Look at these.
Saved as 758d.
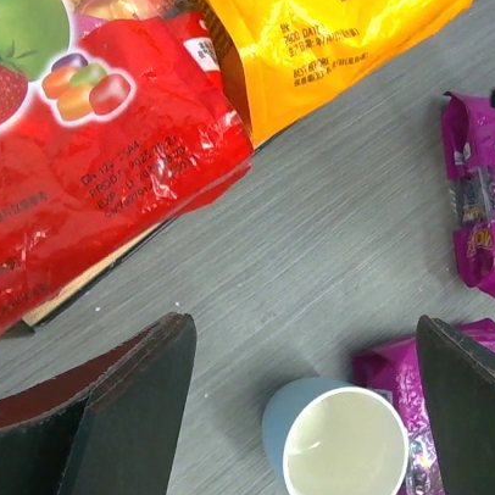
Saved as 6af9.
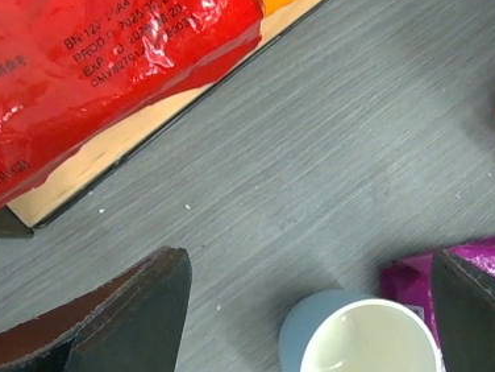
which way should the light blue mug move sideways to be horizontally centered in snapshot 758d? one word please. left
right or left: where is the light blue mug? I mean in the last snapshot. right
